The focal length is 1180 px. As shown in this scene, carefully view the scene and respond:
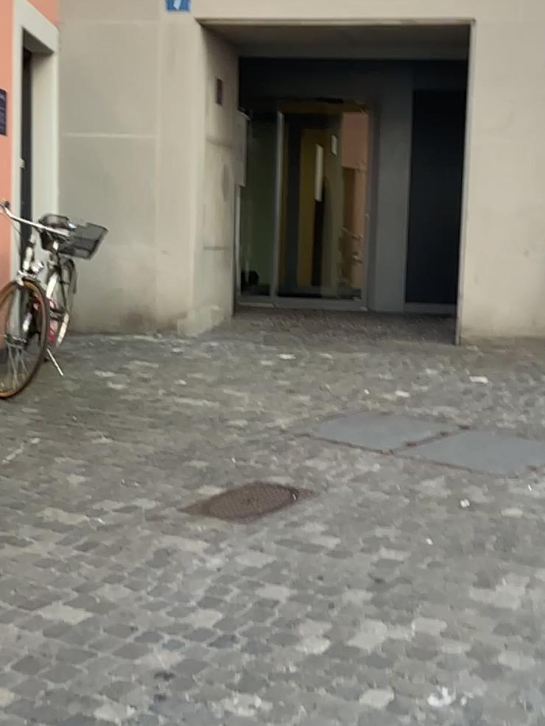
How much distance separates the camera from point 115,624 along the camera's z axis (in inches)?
139

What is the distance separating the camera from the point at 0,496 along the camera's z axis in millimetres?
4831

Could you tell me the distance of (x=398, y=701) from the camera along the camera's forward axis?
118 inches

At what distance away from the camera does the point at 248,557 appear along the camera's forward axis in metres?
4.10

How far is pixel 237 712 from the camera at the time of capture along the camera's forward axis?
296 centimetres

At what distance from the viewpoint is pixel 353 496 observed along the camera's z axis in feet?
15.7

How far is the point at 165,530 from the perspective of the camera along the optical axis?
4405 millimetres

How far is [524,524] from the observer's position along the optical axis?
4.39 m
